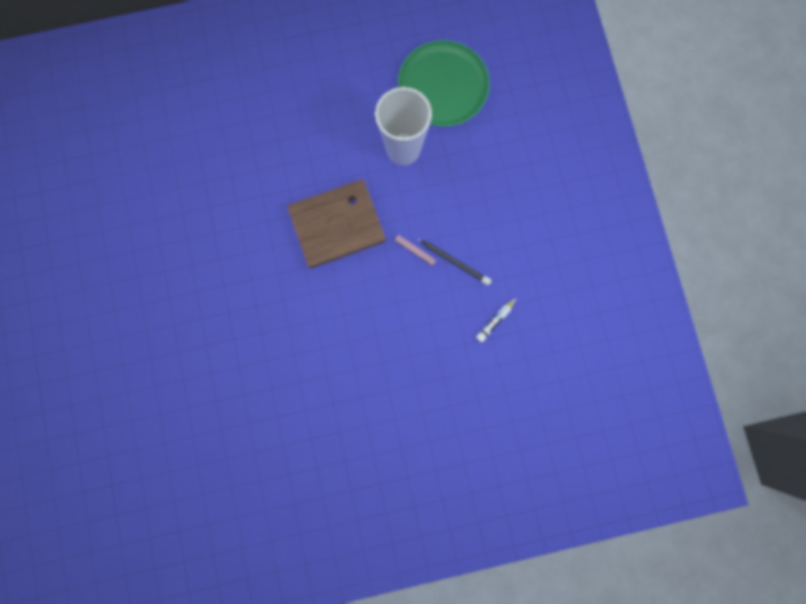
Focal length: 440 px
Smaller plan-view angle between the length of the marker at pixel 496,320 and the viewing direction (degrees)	43°
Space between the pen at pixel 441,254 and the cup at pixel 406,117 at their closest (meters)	0.126 metres
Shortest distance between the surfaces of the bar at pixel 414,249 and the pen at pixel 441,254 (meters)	0.009 metres
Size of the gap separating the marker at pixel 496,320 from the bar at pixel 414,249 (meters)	0.125 metres
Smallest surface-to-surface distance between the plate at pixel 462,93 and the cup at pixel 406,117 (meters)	0.023 metres
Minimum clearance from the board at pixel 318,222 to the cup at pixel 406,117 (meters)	0.056 metres
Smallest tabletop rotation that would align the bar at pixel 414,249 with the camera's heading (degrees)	55°
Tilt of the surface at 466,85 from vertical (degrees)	90°
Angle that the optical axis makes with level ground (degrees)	83°
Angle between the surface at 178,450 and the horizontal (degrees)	0°
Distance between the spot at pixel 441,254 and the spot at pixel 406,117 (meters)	0.217 metres
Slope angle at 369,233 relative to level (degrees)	1°
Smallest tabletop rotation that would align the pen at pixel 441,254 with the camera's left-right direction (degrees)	32°
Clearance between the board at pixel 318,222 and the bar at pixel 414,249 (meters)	0.014 metres
